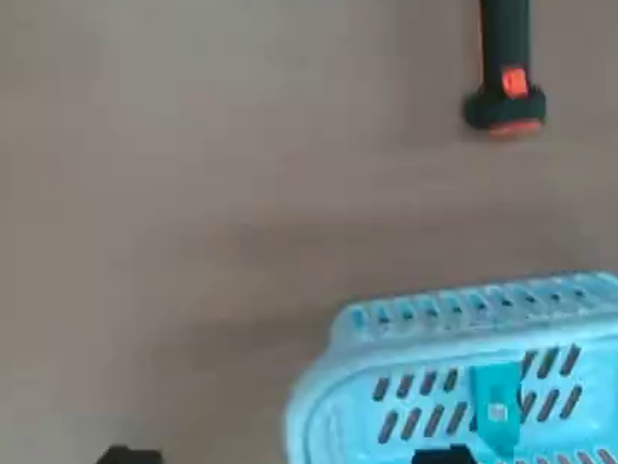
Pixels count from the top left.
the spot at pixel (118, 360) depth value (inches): 20.3
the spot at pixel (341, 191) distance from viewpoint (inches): 18.9
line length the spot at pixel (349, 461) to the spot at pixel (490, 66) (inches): 14.1
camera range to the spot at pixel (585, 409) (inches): 20.8
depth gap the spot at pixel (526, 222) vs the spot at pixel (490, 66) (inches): 3.4
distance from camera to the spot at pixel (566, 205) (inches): 19.1
